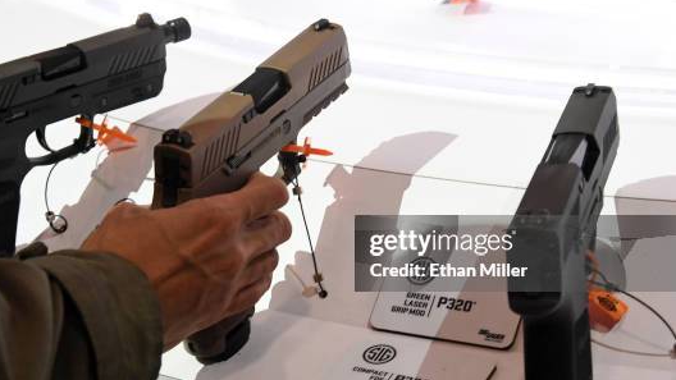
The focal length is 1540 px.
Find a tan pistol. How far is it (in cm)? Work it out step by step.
Position in the image: (250, 143)
Endpoints: (186, 343), (324, 18)
Apparent size = √((324 − 186)² + (343 − 18)²) = 353 px
Real size ≈ 18.7 cm
Distance = focal length × real size ÷ apparent size = 1540 × 18.7 ÷ 353 = 81.6 cm
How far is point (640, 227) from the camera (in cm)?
82.0
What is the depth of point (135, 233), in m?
0.687
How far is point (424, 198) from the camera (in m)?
0.880
